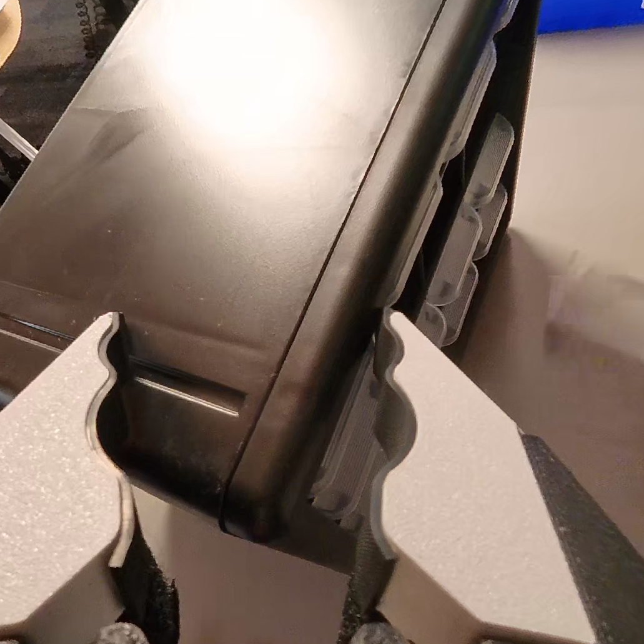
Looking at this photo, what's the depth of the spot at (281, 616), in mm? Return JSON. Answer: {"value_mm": 288}
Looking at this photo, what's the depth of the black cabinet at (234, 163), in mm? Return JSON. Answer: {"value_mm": 168}
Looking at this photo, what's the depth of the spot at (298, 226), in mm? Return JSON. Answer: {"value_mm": 150}
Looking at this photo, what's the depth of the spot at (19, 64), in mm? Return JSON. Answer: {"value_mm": 2638}
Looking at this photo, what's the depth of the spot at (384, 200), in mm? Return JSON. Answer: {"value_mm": 148}
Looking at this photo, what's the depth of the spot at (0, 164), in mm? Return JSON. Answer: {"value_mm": 2042}
